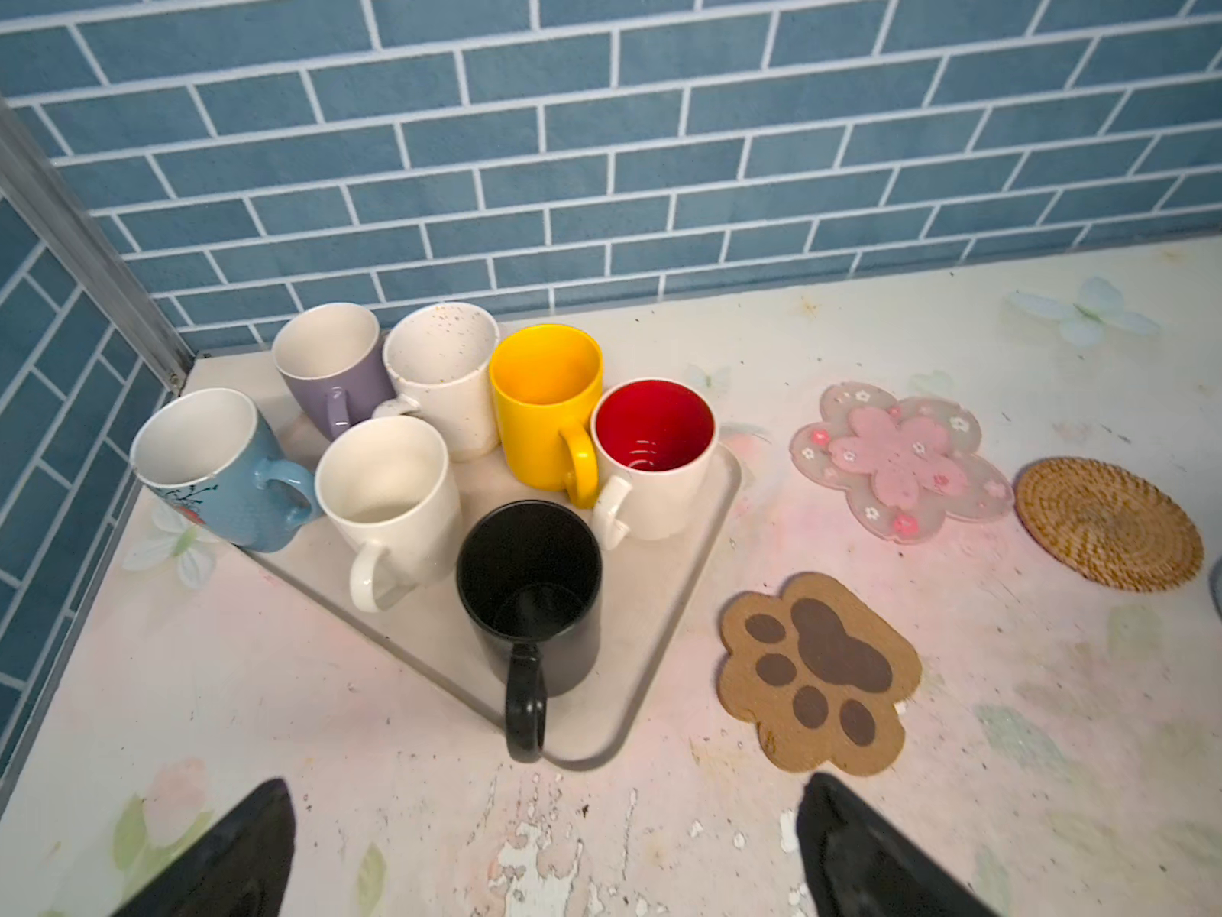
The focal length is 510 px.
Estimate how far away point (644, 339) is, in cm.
52.2
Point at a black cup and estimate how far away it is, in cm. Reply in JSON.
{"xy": [528, 571], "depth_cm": 35.6}
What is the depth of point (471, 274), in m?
0.56
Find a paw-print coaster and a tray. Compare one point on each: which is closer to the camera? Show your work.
Paw-print coaster: pixel (819, 673), depth: about 33.2 cm
Tray: pixel (651, 571), depth: about 37.9 cm
Depths: 33.2 < 37.9
Closer to the camera: paw-print coaster
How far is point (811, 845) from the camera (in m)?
0.09
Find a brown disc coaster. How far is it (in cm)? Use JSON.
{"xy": [1099, 517], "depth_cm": 38.0}
